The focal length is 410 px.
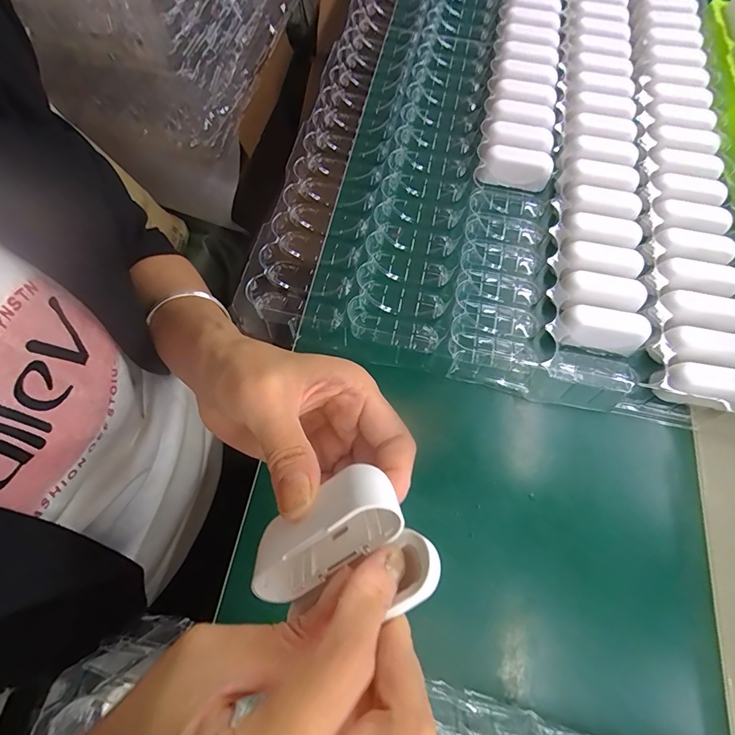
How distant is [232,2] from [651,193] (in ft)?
2.80

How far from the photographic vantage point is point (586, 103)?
387mm

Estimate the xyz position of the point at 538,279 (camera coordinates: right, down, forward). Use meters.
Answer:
(0.143, -0.074, 0.340)

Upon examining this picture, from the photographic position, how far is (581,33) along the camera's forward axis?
42.6 centimetres

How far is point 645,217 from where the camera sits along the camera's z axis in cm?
33.9

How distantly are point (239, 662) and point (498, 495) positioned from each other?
0.36 m

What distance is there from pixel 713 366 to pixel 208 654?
339 millimetres

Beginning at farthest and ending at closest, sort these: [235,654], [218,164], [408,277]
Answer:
[218,164] → [408,277] → [235,654]

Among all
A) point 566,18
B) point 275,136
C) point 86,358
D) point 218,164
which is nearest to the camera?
point 86,358

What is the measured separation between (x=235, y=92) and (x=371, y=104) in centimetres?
57.6

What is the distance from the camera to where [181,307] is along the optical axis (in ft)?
0.90

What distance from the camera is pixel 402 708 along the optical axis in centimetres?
11.7

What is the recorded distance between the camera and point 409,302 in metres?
0.33

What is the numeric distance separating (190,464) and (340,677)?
11.53 inches

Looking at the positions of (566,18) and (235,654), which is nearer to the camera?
(235,654)

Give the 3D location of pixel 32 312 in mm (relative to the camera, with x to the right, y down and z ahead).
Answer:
(-166, -27, 201)

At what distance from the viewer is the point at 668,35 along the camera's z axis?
431mm

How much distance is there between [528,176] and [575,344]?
0.16m

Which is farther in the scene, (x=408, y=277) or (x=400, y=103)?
(x=400, y=103)

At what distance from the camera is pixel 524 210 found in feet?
1.21

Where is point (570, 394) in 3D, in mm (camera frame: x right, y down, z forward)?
(149, 20, 298)

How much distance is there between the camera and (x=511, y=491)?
422 mm
